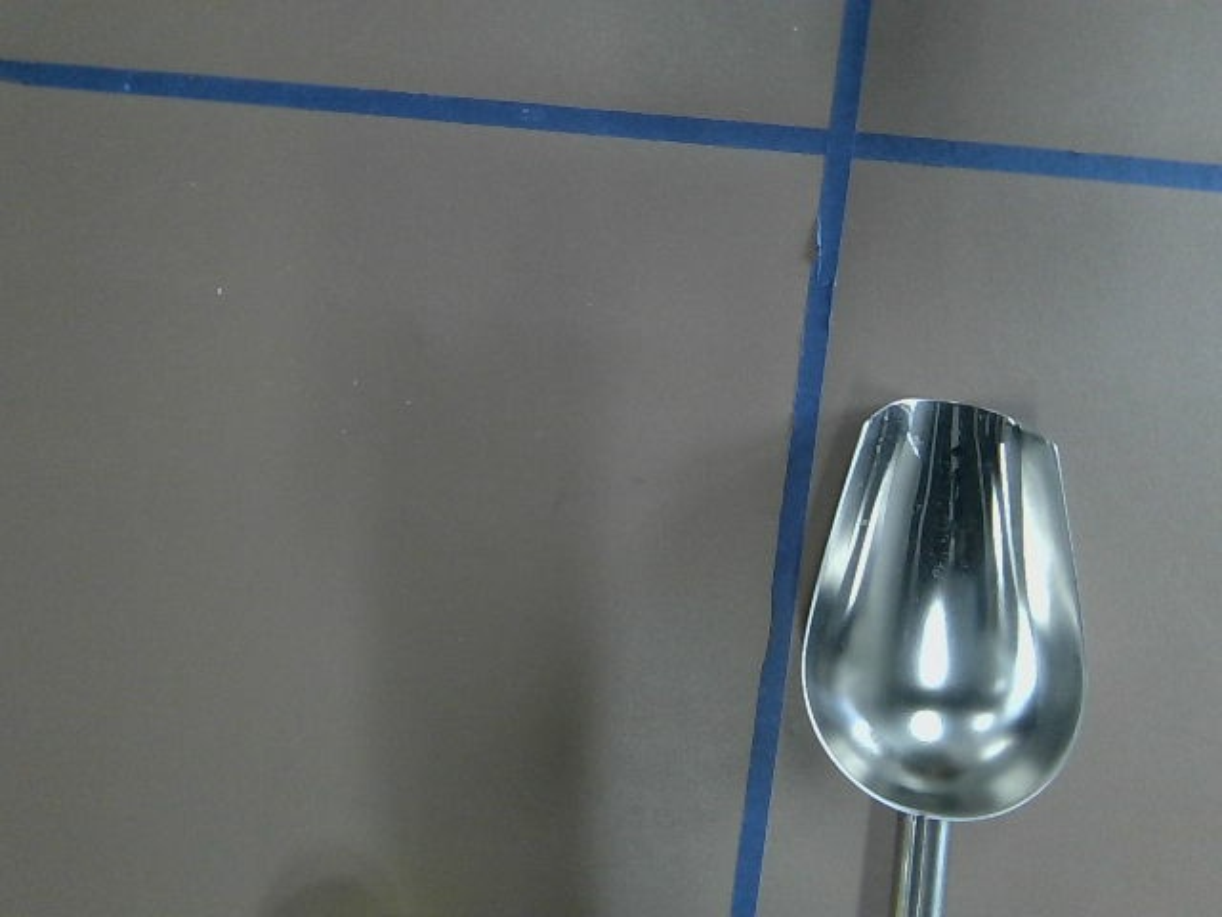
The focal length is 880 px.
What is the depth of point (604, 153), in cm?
34.7
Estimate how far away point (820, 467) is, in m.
0.35
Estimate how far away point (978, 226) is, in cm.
33.9
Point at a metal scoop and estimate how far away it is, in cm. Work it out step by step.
Pixel: (944, 677)
Endpoints: (804, 658), (1081, 658)
Size in pixels = 1081 - 804 = 277 px
Real size: about 9.9 cm
Depth = focal length * real size / size in pixels = 880 * 9.9 / 277 = 31.5 cm
